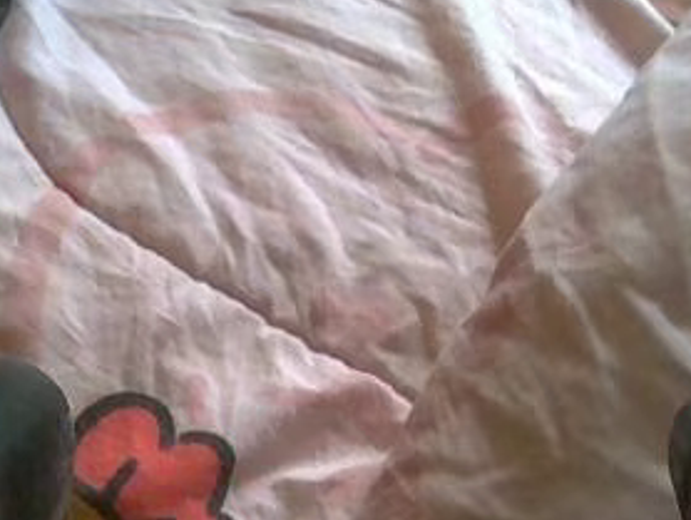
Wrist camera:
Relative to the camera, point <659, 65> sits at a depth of 23.6 cm.
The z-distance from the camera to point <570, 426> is 20.5 cm.
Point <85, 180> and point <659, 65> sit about 14.9 cm from each other.
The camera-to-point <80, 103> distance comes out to 29.2 cm.
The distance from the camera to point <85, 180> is 27.7 cm.
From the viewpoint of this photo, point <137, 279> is 26.2 cm away.
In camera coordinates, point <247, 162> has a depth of 28.7 cm.
